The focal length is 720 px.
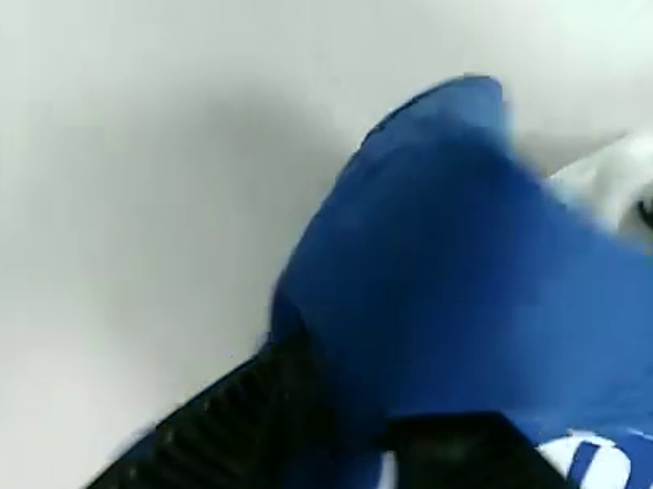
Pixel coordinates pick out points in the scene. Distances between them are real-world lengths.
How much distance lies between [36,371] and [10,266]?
3.8 cm

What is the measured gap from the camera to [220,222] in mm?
261

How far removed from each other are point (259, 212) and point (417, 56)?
8.0cm

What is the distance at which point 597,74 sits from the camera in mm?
255

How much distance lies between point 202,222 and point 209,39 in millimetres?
67

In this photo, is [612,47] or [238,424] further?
[612,47]

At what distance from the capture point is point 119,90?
0.27m

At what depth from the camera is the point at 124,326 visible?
0.26m

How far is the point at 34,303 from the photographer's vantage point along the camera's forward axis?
0.864 ft

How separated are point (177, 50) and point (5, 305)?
0.11 metres

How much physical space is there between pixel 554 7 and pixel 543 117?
1.60 inches

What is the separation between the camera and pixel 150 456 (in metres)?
0.10

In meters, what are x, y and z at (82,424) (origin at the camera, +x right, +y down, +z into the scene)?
(-0.085, 0.063, 0.258)

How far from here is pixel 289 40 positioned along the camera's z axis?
0.26m

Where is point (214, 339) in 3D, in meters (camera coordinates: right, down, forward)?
(-0.039, 0.033, 0.256)

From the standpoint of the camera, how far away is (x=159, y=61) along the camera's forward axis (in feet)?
0.88

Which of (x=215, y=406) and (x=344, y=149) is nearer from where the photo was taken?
(x=215, y=406)

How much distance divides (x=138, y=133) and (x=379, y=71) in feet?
0.29

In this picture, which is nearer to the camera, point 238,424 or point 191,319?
point 238,424

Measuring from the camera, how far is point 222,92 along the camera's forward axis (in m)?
0.27

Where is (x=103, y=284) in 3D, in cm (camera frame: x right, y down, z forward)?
(-7.9, 1.4, 26.2)
